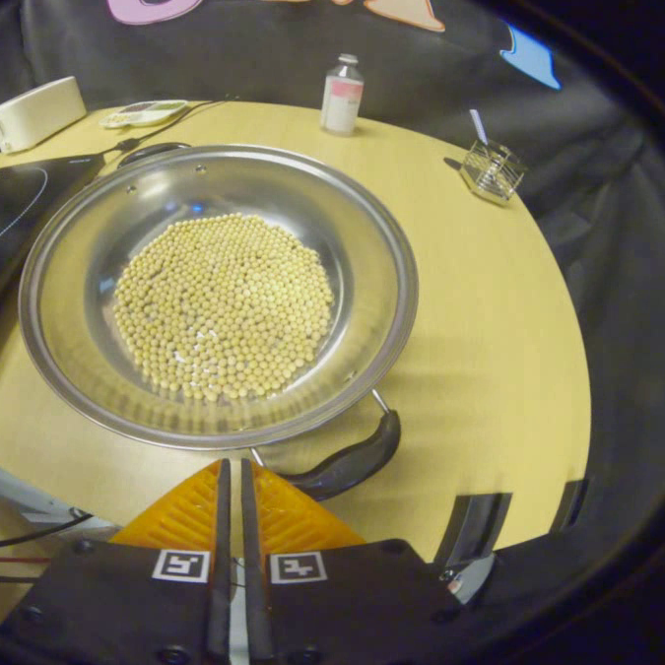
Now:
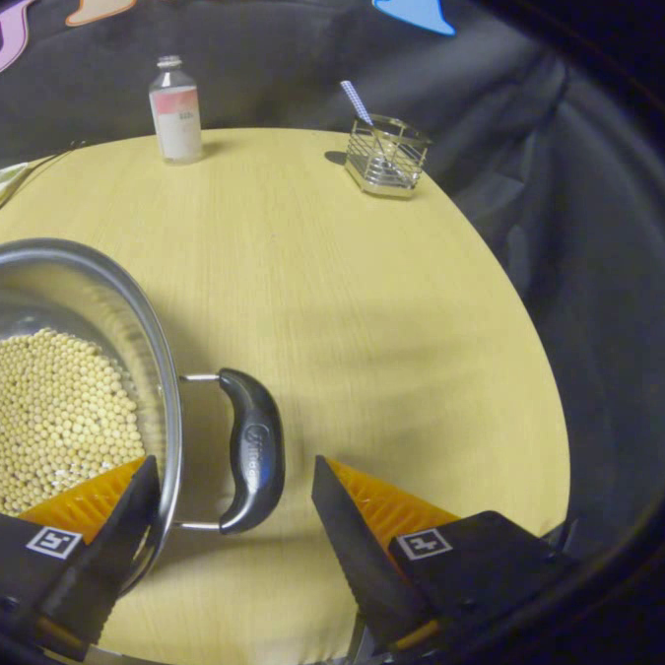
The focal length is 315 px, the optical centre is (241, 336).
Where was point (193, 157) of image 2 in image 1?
[347, 133]
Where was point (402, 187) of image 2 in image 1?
[500, 197]
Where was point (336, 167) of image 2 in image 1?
[452, 170]
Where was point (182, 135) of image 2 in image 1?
[345, 115]
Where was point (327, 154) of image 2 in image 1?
[445, 159]
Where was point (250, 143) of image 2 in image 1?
[387, 135]
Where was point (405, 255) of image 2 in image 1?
[495, 242]
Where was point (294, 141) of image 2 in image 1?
[421, 142]
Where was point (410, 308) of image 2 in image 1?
[495, 273]
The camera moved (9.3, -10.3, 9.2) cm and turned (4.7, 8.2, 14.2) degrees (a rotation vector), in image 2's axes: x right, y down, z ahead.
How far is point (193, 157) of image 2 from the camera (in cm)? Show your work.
Match in image 1: (347, 133)
Lens distortion: too large to triangulate
Depth ≈ 38.7 cm
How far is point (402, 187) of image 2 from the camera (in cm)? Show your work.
Match in image 1: (500, 197)
Lens distortion: too large to triangulate
Depth ≈ 32.0 cm
